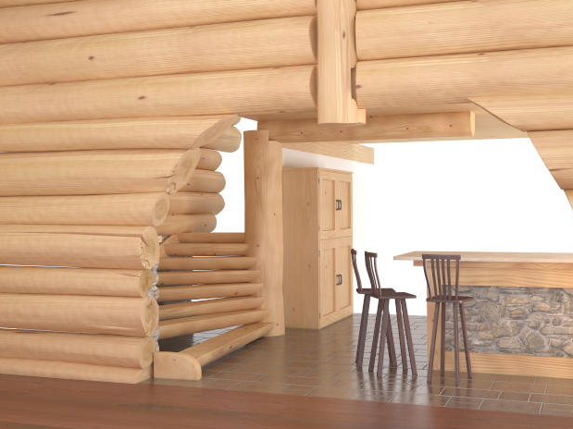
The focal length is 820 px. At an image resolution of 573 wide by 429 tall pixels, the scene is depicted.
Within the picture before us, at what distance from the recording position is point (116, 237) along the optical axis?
853 centimetres

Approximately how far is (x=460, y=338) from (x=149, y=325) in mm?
3381

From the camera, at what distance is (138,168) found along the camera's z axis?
855cm

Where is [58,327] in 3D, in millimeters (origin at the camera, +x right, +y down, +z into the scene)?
(-2463, 1227, 8872)

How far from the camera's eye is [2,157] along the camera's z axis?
921cm

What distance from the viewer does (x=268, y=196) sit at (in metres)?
11.6

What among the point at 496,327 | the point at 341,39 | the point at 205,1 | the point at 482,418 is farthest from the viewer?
the point at 496,327

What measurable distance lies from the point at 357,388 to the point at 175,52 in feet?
12.6

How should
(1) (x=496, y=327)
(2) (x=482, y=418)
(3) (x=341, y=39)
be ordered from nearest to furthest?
(2) (x=482, y=418) → (3) (x=341, y=39) → (1) (x=496, y=327)

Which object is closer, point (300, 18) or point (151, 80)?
point (300, 18)

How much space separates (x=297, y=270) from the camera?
12.3 m

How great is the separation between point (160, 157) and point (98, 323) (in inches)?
73.4

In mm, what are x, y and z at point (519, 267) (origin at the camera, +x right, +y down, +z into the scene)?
(2472, 564, 8717)

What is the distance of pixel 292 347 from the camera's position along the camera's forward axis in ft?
34.9

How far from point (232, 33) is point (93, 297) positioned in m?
3.14

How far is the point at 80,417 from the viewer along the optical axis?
7111 mm

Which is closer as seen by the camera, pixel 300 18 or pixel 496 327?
pixel 300 18

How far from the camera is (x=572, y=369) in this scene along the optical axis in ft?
28.2

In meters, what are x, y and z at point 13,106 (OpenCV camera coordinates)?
(-3.00, -1.19, 9.01)

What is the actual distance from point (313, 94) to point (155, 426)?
337cm

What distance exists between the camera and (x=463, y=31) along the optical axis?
288 inches

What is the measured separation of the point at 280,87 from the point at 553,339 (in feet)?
13.0

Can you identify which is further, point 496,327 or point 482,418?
point 496,327
